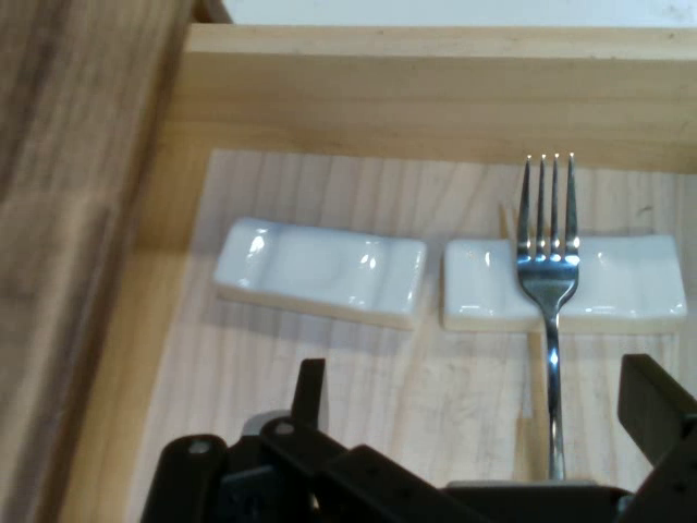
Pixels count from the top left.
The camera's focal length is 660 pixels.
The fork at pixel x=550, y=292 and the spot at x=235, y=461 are 0.206 m apart.
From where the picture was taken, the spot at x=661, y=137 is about 0.307 m away.
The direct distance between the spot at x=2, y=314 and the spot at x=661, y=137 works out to 0.290 m.
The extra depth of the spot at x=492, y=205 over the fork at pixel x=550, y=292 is 0.045 m.
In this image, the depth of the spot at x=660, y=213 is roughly 0.325 m.
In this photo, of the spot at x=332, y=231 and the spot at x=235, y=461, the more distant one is the spot at x=332, y=231.
